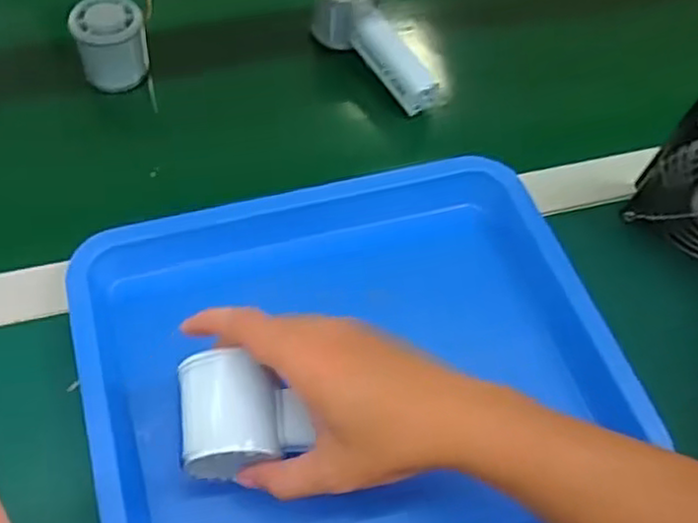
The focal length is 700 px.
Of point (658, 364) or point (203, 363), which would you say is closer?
point (203, 363)

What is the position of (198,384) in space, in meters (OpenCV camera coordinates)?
(-0.082, 0.067, 0.373)

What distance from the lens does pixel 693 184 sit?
0.51 m

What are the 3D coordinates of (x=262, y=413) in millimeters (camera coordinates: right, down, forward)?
(-47, 82, 373)

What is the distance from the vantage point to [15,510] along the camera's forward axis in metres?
0.41

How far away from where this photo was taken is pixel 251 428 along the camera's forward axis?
0.36 meters

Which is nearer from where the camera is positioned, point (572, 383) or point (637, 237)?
point (572, 383)

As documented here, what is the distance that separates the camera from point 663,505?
0.33 metres

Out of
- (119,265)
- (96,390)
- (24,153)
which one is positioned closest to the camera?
(96,390)

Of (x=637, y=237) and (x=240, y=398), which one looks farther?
(x=637, y=237)

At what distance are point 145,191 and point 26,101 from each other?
18.5 centimetres

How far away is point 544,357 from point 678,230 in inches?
5.96

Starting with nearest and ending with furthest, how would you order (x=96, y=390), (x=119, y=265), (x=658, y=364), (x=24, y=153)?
(x=96, y=390), (x=119, y=265), (x=658, y=364), (x=24, y=153)

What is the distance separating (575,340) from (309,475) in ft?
0.72

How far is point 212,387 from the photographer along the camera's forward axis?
37.1cm

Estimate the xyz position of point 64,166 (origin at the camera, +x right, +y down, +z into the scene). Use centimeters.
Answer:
(-35.8, -11.9, 85.0)

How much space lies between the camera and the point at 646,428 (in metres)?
0.44

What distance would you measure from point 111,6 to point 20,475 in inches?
14.61

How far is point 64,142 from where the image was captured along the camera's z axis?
84.3 cm

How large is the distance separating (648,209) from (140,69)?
1.386 ft

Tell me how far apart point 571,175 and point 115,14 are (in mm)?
410

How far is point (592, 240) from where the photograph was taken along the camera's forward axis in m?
0.58

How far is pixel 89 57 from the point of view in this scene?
55.9cm
